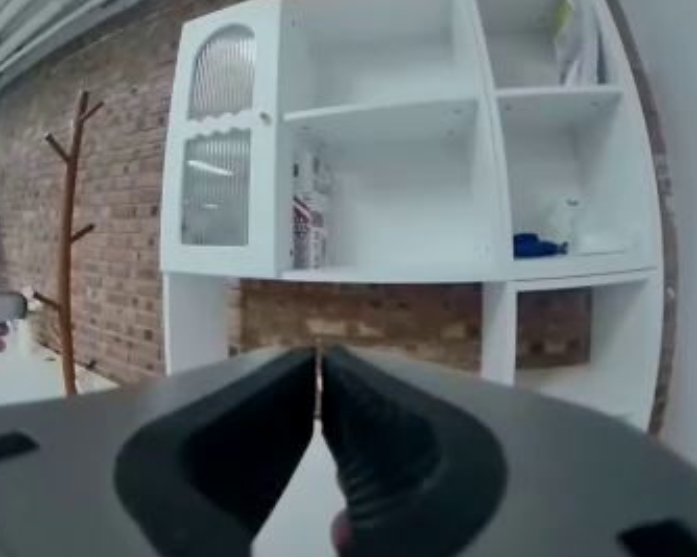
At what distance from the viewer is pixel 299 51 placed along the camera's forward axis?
62.7 centimetres

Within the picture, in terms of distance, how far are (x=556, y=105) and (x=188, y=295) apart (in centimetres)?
91.4

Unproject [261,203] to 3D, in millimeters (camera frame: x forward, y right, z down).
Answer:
(571, -165, -139)

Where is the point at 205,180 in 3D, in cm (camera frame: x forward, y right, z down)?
(60.4, -30.6, -19.9)

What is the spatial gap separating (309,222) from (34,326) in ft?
6.043

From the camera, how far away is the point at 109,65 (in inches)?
41.27

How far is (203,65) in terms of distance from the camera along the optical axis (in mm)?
581

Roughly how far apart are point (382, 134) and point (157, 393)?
2.332 ft

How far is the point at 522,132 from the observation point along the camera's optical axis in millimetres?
652

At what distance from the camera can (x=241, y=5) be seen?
0.534 m

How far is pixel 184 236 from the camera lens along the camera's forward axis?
0.630m

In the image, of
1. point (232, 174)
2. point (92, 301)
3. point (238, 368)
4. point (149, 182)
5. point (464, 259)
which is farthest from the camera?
point (92, 301)

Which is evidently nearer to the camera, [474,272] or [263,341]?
[474,272]

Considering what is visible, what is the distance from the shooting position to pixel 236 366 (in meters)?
0.096

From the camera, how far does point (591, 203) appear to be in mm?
607

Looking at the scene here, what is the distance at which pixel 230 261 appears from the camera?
0.602m

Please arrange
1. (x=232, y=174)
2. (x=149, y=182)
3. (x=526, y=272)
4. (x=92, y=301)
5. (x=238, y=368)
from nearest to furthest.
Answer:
(x=238, y=368), (x=526, y=272), (x=232, y=174), (x=149, y=182), (x=92, y=301)

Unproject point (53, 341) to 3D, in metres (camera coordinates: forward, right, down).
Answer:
(1.284, -1.498, 0.426)

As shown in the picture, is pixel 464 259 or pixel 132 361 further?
pixel 132 361

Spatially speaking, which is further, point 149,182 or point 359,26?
point 149,182

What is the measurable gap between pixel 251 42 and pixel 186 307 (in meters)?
0.656

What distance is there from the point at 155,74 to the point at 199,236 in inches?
38.07

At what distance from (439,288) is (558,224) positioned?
34.1 centimetres
